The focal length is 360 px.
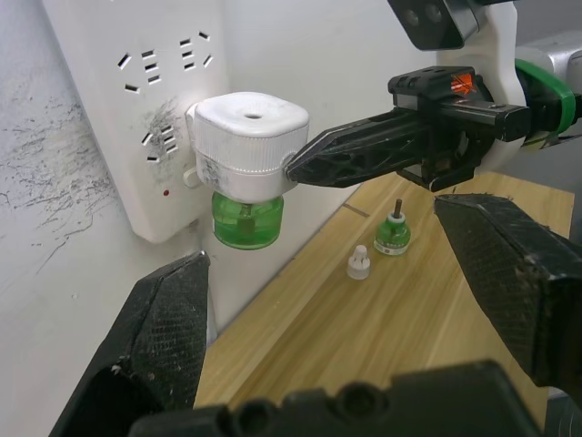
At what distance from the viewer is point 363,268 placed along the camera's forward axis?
18.09 inches

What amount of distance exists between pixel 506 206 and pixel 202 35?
0.585 ft

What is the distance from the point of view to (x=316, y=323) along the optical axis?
1.349 ft

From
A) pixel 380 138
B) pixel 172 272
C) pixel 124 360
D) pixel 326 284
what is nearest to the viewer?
pixel 124 360

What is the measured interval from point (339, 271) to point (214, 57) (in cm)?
32.6

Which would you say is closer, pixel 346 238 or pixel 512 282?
pixel 512 282

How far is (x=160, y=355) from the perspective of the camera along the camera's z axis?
0.230 feet

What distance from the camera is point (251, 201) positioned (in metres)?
0.182

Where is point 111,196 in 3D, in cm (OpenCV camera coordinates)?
(-11.1, -1.3, 22.0)

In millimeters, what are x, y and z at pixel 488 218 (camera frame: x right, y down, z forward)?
(44, 0, 79)

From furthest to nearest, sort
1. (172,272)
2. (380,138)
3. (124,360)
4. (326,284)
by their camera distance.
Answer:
1. (326,284)
2. (380,138)
3. (172,272)
4. (124,360)

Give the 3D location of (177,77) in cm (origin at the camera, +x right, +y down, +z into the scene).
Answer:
(-6.1, -7.5, 19.2)

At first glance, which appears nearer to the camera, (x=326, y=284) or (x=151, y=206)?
(x=151, y=206)

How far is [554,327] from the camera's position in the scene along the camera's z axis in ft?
0.210

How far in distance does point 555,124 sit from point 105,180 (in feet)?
0.848

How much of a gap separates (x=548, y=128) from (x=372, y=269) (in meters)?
0.302

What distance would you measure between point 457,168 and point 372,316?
0.266m

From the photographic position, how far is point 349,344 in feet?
1.302

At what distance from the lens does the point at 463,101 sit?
17.8 cm

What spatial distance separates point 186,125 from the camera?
0.204 metres

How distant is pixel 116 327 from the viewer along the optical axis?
0.232 feet

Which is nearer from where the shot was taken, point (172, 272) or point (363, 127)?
point (172, 272)

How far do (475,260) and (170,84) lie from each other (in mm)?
171
